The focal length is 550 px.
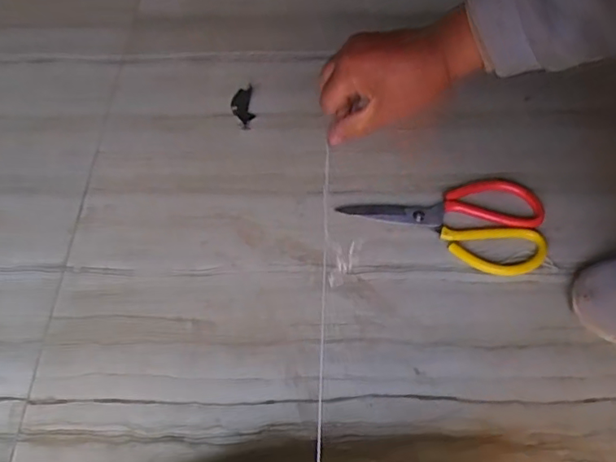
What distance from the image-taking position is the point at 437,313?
0.503 metres

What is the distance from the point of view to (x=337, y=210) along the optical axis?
0.561m

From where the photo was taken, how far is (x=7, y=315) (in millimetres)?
522

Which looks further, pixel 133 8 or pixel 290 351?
pixel 133 8

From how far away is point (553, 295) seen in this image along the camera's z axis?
506 mm

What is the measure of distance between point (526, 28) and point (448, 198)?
0.213 metres

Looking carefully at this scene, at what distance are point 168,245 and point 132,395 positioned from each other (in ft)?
0.481

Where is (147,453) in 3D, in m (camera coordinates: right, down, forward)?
(-0.130, 0.181, 0.454)

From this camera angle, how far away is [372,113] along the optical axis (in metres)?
0.449

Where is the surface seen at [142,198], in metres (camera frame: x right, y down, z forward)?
(-0.172, -0.034, 0.584)

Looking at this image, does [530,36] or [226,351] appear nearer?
[530,36]

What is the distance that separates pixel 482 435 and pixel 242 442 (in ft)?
0.646

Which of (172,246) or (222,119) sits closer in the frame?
(172,246)

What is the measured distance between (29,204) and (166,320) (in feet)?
0.669

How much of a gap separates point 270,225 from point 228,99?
0.182m

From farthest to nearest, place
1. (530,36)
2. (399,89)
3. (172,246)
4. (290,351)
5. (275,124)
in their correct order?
(275,124) → (172,246) → (290,351) → (399,89) → (530,36)

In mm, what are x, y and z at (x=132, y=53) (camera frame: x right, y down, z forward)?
(-217, -221, 695)

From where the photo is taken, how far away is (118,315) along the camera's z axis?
51.8 centimetres

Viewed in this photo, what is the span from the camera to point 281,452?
0.451 metres

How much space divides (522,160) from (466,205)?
0.332 ft

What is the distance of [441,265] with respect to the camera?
20.86 inches

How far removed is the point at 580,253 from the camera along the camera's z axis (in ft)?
1.714

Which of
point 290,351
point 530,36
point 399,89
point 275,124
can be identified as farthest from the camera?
point 275,124
